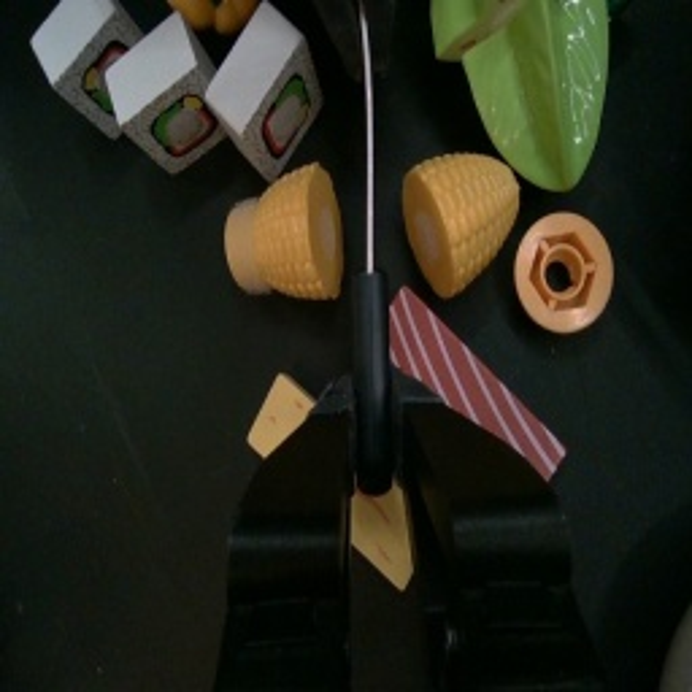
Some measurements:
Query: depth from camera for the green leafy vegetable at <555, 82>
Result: 148 mm
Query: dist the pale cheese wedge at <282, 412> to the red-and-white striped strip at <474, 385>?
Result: 79 mm
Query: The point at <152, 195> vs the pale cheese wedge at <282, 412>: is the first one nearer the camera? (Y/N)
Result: N
